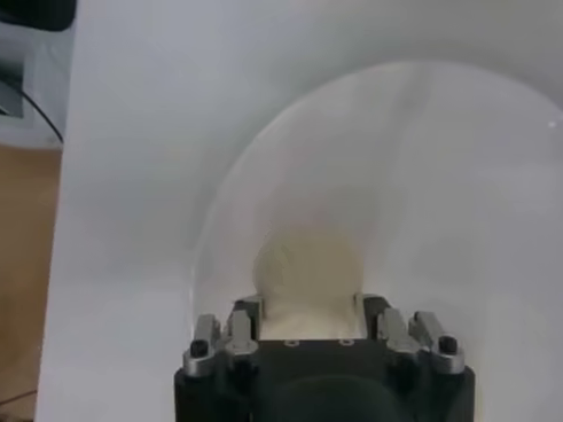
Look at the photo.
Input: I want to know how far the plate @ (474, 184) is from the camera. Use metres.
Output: 0.262 m
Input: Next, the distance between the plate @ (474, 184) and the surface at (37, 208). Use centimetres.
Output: 106.9 cm
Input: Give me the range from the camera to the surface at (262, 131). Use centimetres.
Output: 25.7 cm
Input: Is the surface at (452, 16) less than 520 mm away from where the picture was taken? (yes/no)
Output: Yes
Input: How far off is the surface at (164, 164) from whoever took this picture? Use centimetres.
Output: 25.4 cm
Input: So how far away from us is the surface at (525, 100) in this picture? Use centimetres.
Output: 25.0 cm
